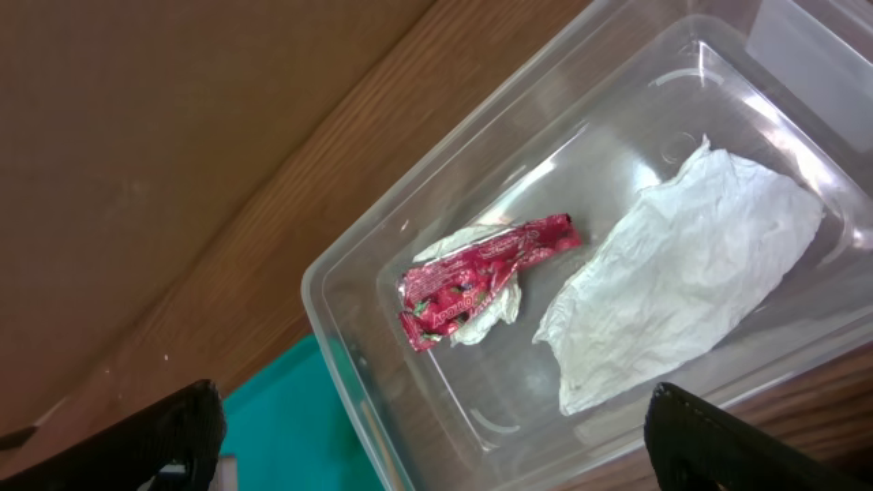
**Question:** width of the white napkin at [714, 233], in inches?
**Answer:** 3.5

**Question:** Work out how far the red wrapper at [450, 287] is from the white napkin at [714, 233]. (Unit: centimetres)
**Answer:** 16.9

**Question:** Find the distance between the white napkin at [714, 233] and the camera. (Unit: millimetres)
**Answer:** 263

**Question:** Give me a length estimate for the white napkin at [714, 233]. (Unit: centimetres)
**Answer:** 17.9

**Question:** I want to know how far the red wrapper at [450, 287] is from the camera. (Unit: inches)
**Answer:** 12.5

